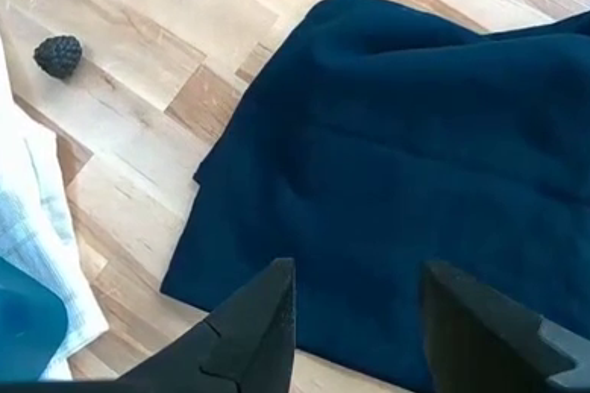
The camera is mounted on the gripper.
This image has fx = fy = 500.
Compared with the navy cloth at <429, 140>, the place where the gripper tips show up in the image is lower.
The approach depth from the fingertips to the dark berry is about 208 mm.
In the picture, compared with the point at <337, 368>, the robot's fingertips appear higher.
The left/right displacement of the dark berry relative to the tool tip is 166 mm to the left.
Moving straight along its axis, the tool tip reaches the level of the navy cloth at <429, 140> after 161 mm.
